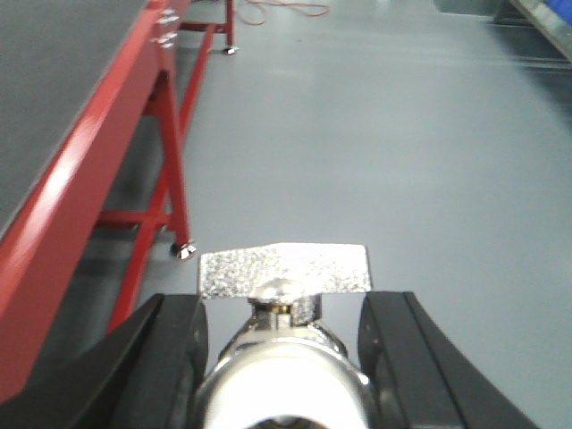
1. Is the conveyor at (45, 106) more than 4 ft from where the picture was taken? Answer yes or no.
No
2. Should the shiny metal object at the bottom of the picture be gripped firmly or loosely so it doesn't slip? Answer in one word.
Firmly
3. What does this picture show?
A shiny metal object with a flat top piece sits between two dark gripper fingers above a plain grey floor, with a red metal frame on wheels holding a dark surface on the left.
4. Can you see whether point (274, 24) or point (556, 127) is farther from the camera?
point (274, 24)
